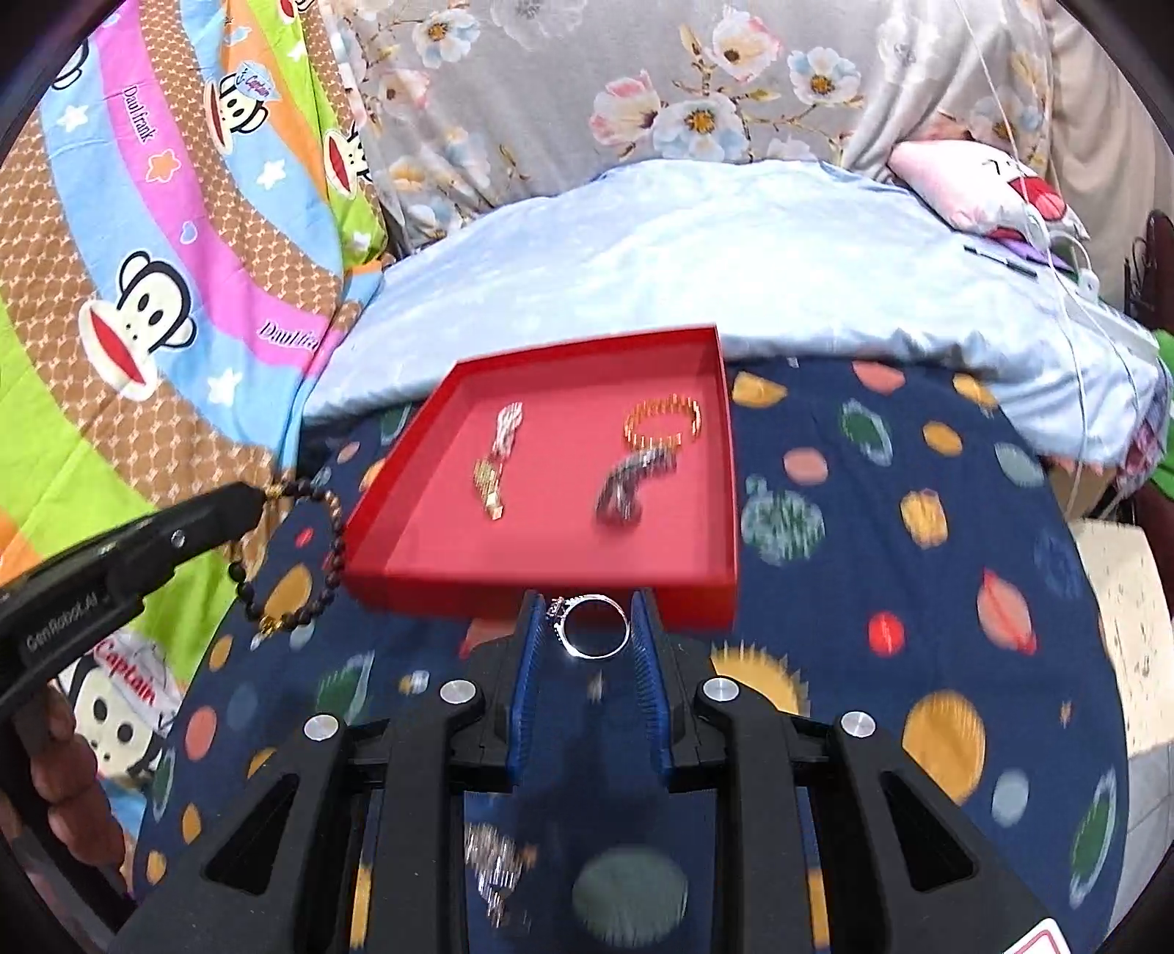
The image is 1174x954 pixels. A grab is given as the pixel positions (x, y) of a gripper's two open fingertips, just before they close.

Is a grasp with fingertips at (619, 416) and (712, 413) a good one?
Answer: Yes

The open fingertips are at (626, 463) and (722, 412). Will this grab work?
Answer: No

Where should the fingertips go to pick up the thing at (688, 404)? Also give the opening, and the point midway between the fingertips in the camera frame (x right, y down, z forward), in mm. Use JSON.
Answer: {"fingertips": [[616, 419], [717, 420]], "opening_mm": 79, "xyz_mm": [57, -56, 337]}

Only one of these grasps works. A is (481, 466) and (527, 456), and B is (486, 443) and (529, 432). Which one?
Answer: B

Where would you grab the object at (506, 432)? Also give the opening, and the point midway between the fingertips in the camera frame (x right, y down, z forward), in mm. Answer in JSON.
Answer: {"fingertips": [[487, 435], [528, 429]], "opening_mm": 38, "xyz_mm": [-68, -52, 376]}

